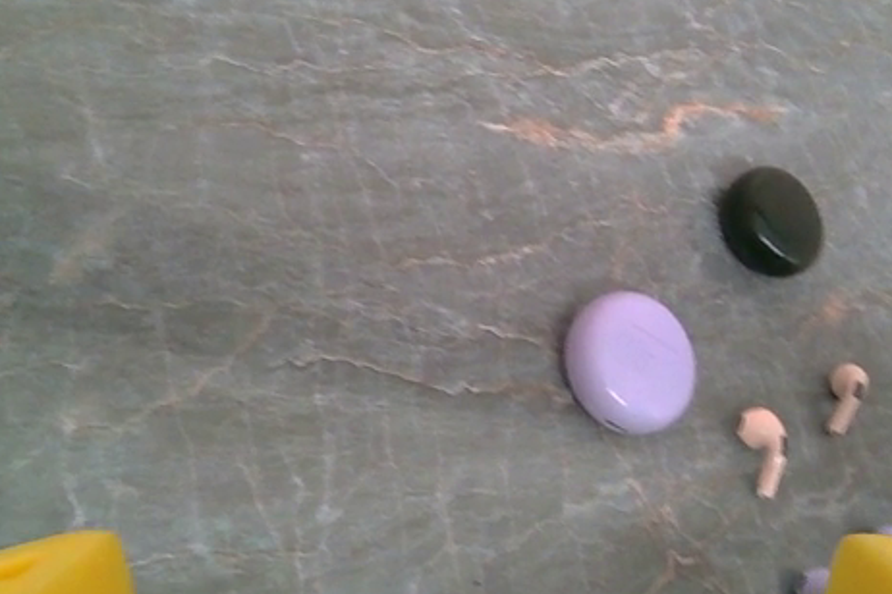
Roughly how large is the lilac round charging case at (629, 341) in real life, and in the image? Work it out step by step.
Real span ≈ 4.8 cm
Edges: (629, 292), (629, 432)
Span in the image = 432 − 292 = 140 px
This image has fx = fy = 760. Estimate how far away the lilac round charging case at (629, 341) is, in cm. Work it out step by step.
Distance from the camera = focal length × real span ÷ span in the image = 760 × 4.8 ÷ 140 = 26.1 cm
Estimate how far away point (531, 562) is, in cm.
23.4
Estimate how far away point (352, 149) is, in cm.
25.1
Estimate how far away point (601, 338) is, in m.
0.251
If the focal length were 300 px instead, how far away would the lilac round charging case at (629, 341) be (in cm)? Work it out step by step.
Distance from the camera = focal length × real span ÷ span in the image = 300 × 4.8 ÷ 140 = 10.3 cm
